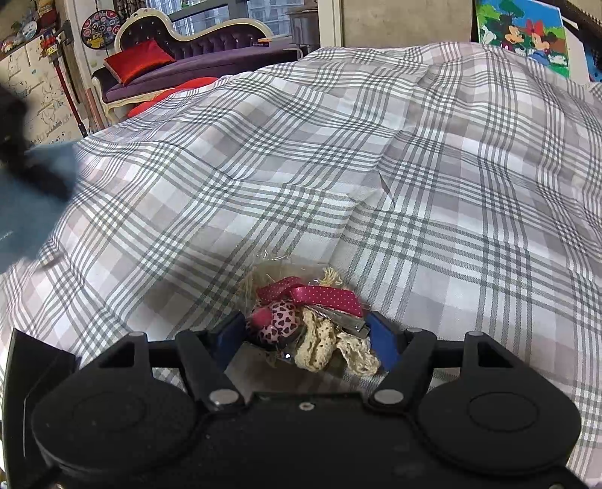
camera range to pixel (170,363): 8.1 cm.
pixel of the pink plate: No pink plate visible.
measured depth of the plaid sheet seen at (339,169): 28.0 cm.
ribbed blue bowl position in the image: Not in view.
